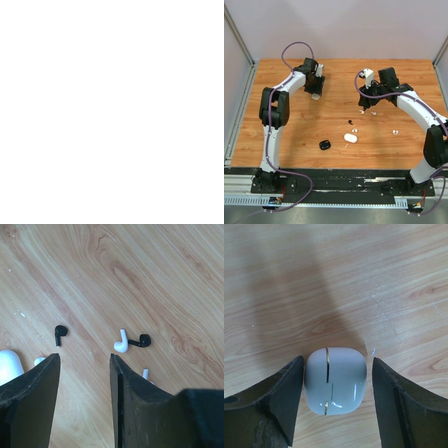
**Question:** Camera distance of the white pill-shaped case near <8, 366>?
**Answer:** Approx. 0.266 metres

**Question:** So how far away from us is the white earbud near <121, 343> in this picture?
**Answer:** Approx. 0.273 metres

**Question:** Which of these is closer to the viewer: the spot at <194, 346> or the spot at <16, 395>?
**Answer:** The spot at <16, 395>

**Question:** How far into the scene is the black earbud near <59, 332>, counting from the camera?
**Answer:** Approx. 0.276 metres

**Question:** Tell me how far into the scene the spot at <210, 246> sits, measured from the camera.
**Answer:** Approx. 0.272 metres

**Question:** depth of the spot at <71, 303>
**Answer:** Approx. 0.282 metres

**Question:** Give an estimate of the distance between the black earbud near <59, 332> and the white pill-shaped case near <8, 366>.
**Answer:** Approx. 0.086 metres

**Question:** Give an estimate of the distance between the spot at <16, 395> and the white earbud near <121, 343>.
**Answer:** Approx. 0.208 metres

